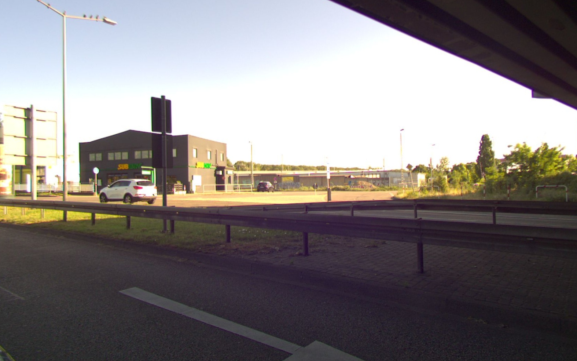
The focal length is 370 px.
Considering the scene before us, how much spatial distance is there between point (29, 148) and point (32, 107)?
2.12 m

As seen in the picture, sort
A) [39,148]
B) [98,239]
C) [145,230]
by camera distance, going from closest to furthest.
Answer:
[98,239] < [145,230] < [39,148]

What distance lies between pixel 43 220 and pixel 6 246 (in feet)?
13.5

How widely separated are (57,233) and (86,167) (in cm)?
4704

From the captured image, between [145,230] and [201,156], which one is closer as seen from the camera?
[145,230]

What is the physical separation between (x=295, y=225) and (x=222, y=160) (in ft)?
166

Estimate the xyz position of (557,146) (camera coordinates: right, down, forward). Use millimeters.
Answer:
(33843, -4088, 45899)

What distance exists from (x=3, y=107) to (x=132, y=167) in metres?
30.9

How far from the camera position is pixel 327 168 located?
866 inches

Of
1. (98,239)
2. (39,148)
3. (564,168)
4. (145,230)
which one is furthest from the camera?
(564,168)

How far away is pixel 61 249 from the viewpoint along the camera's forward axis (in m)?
8.49

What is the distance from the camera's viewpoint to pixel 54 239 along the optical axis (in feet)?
32.5

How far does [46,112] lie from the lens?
2037cm

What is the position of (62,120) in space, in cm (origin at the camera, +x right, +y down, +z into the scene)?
(-1103, -284, 1785)

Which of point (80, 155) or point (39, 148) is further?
point (80, 155)

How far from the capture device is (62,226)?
1125 centimetres

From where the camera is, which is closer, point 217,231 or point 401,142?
point 217,231

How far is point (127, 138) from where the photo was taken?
49273 millimetres

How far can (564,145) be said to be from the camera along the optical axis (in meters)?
45.0

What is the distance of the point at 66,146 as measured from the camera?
1792 centimetres

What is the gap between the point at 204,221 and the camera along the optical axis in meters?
7.53

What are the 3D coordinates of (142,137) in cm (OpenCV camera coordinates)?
(-1940, -553, 4853)

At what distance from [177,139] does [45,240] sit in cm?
3856
